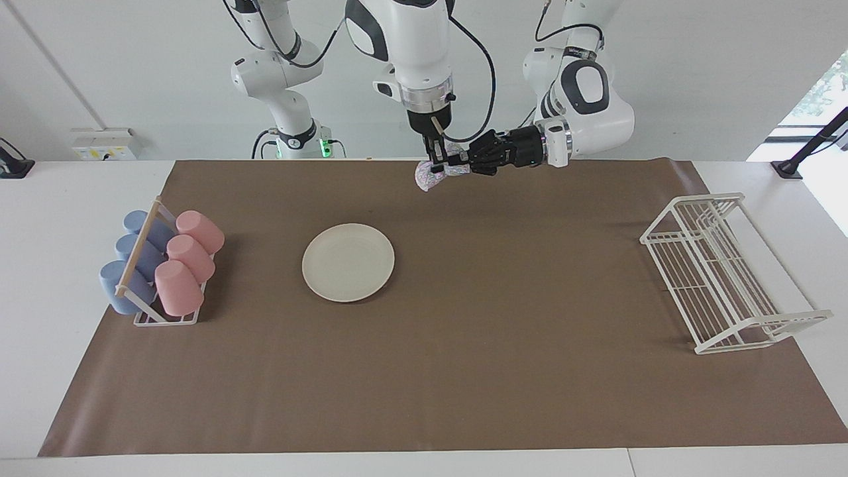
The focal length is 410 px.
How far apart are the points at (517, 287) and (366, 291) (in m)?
0.366
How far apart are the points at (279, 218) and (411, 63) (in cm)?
68.7
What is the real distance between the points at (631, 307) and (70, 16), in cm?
206.4
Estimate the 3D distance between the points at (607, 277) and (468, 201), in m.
0.412
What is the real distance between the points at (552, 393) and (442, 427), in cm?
24.0
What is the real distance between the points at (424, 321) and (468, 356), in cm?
12.6
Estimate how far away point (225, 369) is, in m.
0.869
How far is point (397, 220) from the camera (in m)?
1.109
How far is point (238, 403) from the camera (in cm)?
82.8
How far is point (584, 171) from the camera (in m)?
1.223
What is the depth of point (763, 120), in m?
1.974
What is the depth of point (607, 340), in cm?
91.8
